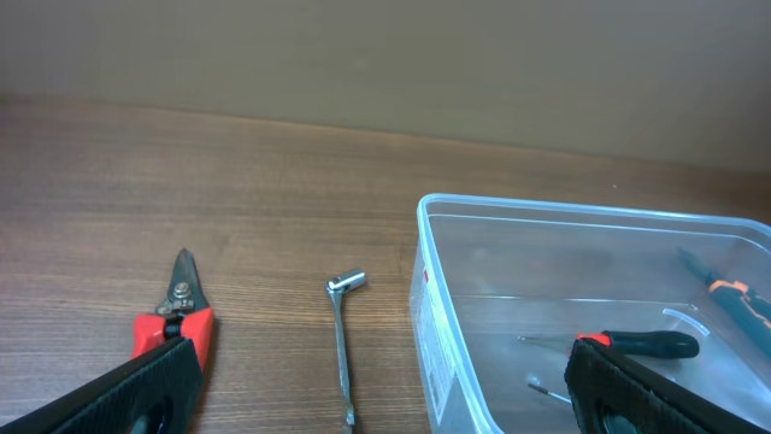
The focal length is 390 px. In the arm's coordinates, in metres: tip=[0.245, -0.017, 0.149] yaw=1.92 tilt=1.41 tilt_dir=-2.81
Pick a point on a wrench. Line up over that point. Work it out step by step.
Wrench: pixel (352, 279)
Going straight down, the gripper lands: below the picture
Gap right in the picture ~ -0.006 m
Gap up in the picture ~ 0.179 m
Picture right, in the arm's axes = (cos(yaw), sin(yaw)) = (cos(1.92), sin(1.92)) = (-0.342, 0.940)
Picture up, in the arm's axes = (-sin(yaw), cos(yaw)) = (-0.940, -0.342)
Move = gap right * picture right + gap up * picture up = -0.006 * (-0.342, 0.940) + 0.179 * (-0.940, -0.342) = (-0.166, -0.067) m
Target = tip + move = (0.245, -0.017) + (-0.166, -0.067) = (0.079, -0.084) m
Distance to move = sqrt((-0.166)**2 + (-0.067)**2) = 0.179 m
Already lined up (within 0.02 m)? 0.179 >= 0.02, so no
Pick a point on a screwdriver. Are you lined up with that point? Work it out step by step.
Screwdriver: pixel (665, 344)
Going straight down, the gripper lands: below the picture
Gap right in the picture ~ 0.250 m
Gap up in the picture ~ 0.139 m
Picture right, in the arm's axes = (cos(yaw), sin(yaw)) = (cos(1.92), sin(1.92)) = (-0.342, 0.940)
Picture up, in the arm's axes = (-sin(yaw), cos(yaw)) = (-0.940, -0.342)
Move = gap right * picture right + gap up * picture up = 0.250 * (-0.342, 0.940) + 0.139 * (-0.940, -0.342) = (-0.216, 0.187) m
Target = tip + move = (0.245, -0.017) + (-0.216, 0.187) = (0.029, 0.170) m
Distance to move = sqrt((-0.216)**2 + 0.187**2) = 0.286 m
Lined up (within 0.02 m)? 0.286 >= 0.02, so no
